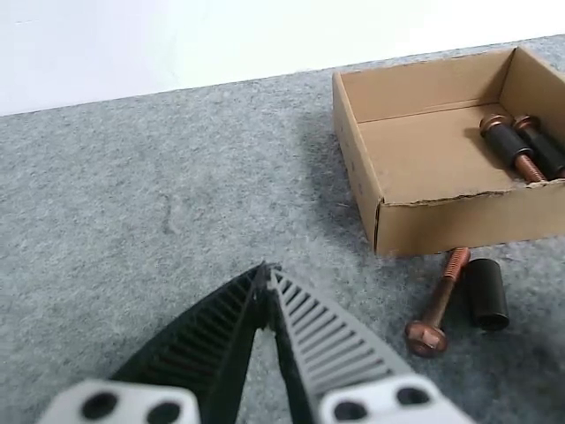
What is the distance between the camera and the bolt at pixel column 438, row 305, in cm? 20.8 cm
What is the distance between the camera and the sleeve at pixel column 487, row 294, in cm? 20.3 cm
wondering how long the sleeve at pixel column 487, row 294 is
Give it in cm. 3.8 cm
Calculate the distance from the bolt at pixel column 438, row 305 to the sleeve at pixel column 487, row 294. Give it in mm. 25 mm
